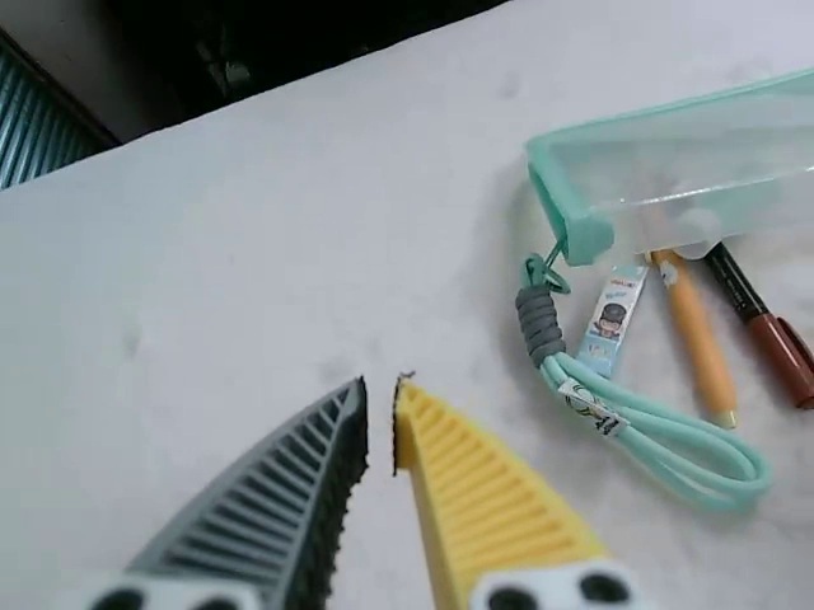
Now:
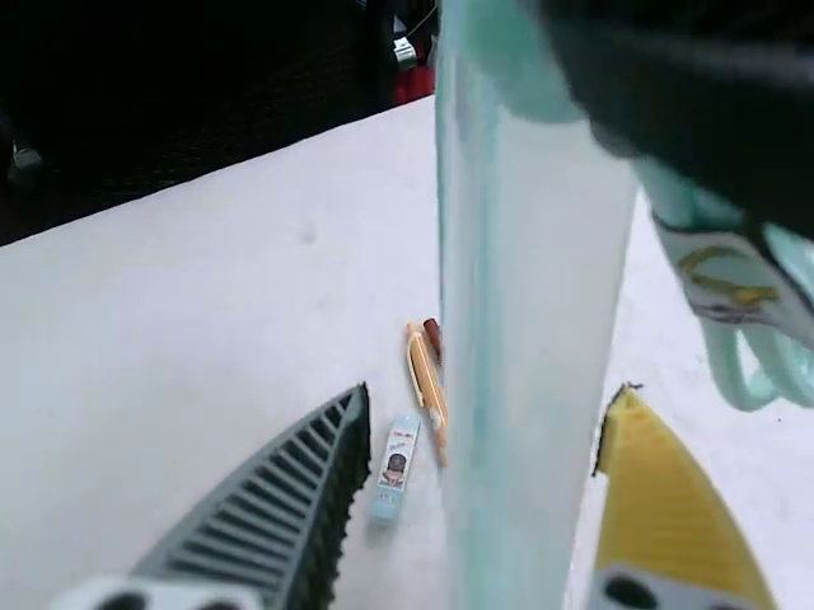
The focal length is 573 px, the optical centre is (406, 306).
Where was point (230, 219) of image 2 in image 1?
[429, 82]
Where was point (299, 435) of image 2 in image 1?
on the gripper
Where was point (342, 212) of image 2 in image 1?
[557, 68]
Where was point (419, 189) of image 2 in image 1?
[656, 39]
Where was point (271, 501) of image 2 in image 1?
on the gripper
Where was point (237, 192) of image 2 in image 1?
[437, 57]
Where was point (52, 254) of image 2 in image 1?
[254, 121]
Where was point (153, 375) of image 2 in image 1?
[342, 229]
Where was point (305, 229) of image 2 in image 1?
[512, 87]
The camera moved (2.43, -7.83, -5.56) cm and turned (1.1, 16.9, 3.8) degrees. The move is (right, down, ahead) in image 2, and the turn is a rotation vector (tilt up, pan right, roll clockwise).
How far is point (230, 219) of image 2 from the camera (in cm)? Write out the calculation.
In image 1: (429, 82)
Lens distortion: small
Without the rotation = (429, 82) rotated by (-1.1, -16.9, -3.8) degrees = (242, 91)
Disparity in y = 91 - 219 = -128 px
Pixels from centre = 91 - 306 = -215 px
Depth = (focal length * move down - pixels from centre * move ahead) / disparity = (573 * (-7.83) - (-215) * (-5.56)) / (-128) = (-4486.59 - 1195.4) / (-128) = -5681.99 / (-128) = 44.4 cm
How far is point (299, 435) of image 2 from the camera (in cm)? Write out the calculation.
In image 1: it moves with the camera, so can't triangulate
Estimated depth: about 11.2 cm
